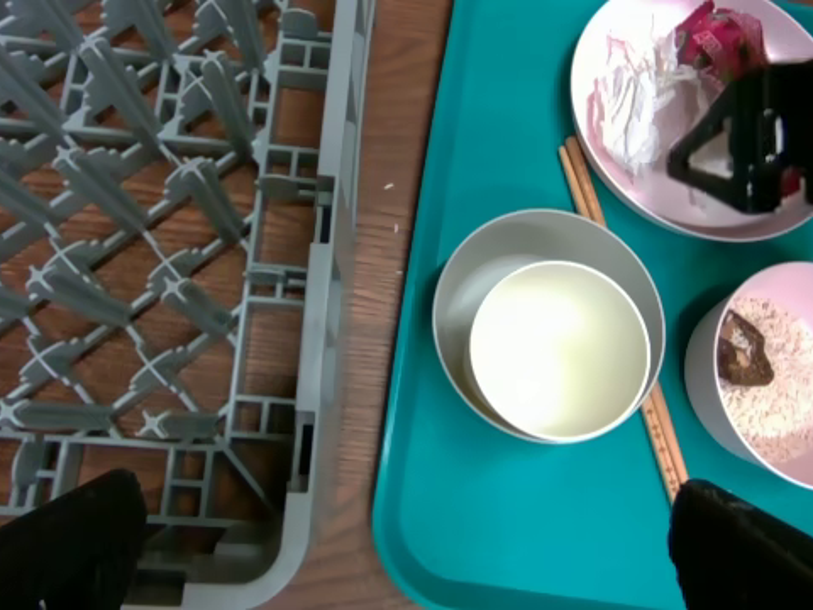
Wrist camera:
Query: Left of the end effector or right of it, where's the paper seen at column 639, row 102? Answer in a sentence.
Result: Relative to my fingers, the paper is on my right.
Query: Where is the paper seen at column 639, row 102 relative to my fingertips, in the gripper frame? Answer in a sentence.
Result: The TCP reaches the paper seen at column 639, row 102 after a tool-frame translation of 0.148 m right, 0.035 m up and 0.307 m forward.
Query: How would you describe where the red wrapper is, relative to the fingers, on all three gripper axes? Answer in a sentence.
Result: The gripper-frame move from the fingertips to the red wrapper is 0.191 m right, 0.074 m up and 0.313 m forward.
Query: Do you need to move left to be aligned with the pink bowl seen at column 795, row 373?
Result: no
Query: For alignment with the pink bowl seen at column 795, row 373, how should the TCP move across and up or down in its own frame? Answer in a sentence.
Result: Aligning the claw with the pink bowl seen at column 795, row 373 in the gripper's own frame takes 0.228 m right and 0.105 m down.
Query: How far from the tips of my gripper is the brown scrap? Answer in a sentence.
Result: From the fingertips, the distance to the brown scrap comes to 0.288 m.
